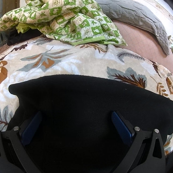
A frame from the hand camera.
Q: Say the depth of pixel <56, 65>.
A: 12.8 cm
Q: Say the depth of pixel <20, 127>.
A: 5.4 cm
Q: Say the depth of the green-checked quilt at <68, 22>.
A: 25.8 cm
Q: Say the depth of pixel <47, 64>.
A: 15.2 cm
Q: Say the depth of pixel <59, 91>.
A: 9.7 cm
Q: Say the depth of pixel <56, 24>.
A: 24.2 cm
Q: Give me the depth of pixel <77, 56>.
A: 17.5 cm
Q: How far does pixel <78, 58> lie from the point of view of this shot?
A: 17.3 cm
